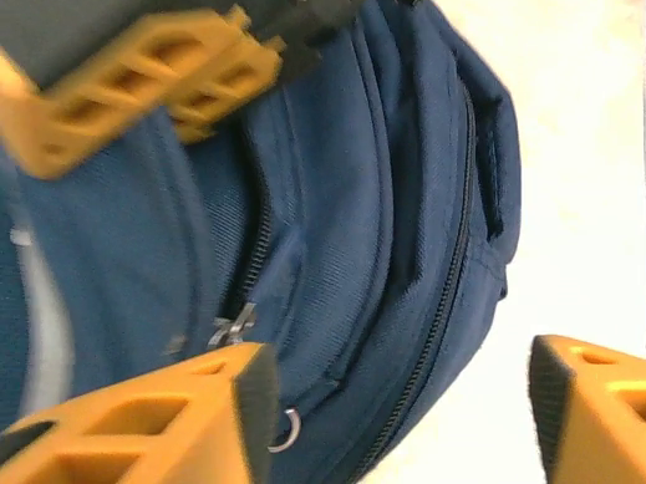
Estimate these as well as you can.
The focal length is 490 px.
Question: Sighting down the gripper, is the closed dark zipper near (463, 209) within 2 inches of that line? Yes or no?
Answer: yes

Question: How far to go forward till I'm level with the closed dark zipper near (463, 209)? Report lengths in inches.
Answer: 2.6 inches

